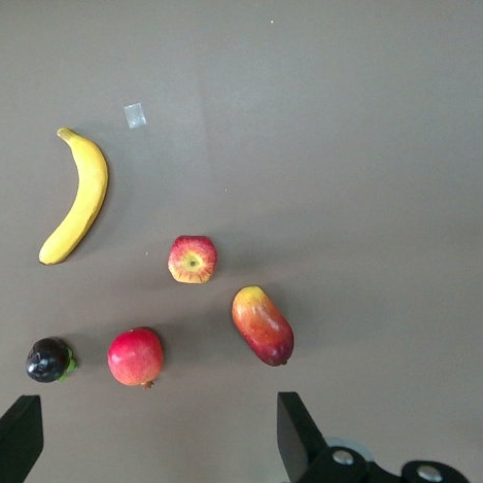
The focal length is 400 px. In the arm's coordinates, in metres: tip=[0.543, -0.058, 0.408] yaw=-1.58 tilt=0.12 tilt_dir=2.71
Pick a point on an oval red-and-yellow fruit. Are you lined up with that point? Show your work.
Oval red-and-yellow fruit: pixel (261, 323)
Where the gripper would land: (193, 245)
Error right in the image ~ 0.090 m
Error up in the image ~ -0.110 m
Image right, in the arm's axes = (cos(yaw), sin(yaw)) = (cos(-1.58), sin(-1.58)) = (-0.009, -1.000)
Image up, in the arm's axes = (-sin(yaw), cos(yaw)) = (1.000, -0.009)
Move = error right * image right + error up * image up = 0.090 * (-0.009, -1.000) + (-0.110) * (1.000, -0.009) = (-0.111, -0.089) m
Goal = tip + move = (0.543, -0.058) + (-0.111, -0.089) = (0.432, -0.147) m
Length of the move = sqrt((-0.111)**2 + (-0.089)**2) = 0.142 m
Lined up (within 0.02 m)? 0.142 >= 0.02, so no
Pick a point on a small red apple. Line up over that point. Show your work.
Small red apple: pixel (192, 257)
Where the gripper would land: (193, 245)
Error right in the image ~ -0.002 m
Error up in the image ~ -0.016 m
Image right, in the arm's axes = (cos(yaw), sin(yaw)) = (cos(-1.58), sin(-1.58)) = (-0.009, -1.000)
Image up, in the arm's axes = (-sin(yaw), cos(yaw)) = (1.000, -0.009)
Move = error right * image right + error up * image up = -0.002 * (-0.009, -1.000) + (-0.016) * (1.000, -0.009) = (-0.016, 0.002) m
Goal = tip + move = (0.543, -0.058) + (-0.016, 0.002) = (0.527, -0.056) m
Length of the move = sqrt((-0.016)**2 + 0.002**2) = 0.016 m
Lined up before moving (within 0.02 m)? 0.016 < 0.02, so yes
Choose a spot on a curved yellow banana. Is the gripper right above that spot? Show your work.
Curved yellow banana: pixel (62, 242)
Where the gripper would land: (193, 245)
Error right in the image ~ -0.179 m
Error up in the image ~ 0.002 m
Image right, in the arm's axes = (cos(yaw), sin(yaw)) = (cos(-1.58), sin(-1.58)) = (-0.009, -1.000)
Image up, in the arm's axes = (-sin(yaw), cos(yaw)) = (1.000, -0.009)
Move = error right * image right + error up * image up = -0.179 * (-0.009, -1.000) + 0.002 * (1.000, -0.009) = (0.004, 0.179) m
Goal = tip + move = (0.543, -0.058) + (0.004, 0.179) = (0.547, 0.121) m
Length of the move = sqrt(0.004**2 + 0.179**2) = 0.179 m
Lined up (within 0.02 m)? 0.179 >= 0.02, so no
